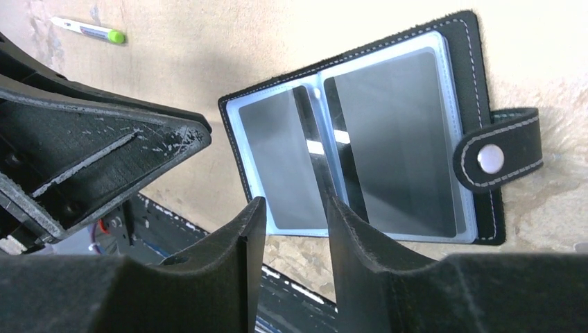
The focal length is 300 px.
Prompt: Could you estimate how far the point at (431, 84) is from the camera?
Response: Roughly 0.13 m

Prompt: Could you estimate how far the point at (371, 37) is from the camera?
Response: Roughly 0.14 m

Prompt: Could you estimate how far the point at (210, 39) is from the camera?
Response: Roughly 0.20 m

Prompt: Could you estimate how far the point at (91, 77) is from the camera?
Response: Roughly 0.31 m

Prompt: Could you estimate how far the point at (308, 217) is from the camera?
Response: Roughly 0.19 m

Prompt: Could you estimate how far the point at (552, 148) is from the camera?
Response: Roughly 0.12 m

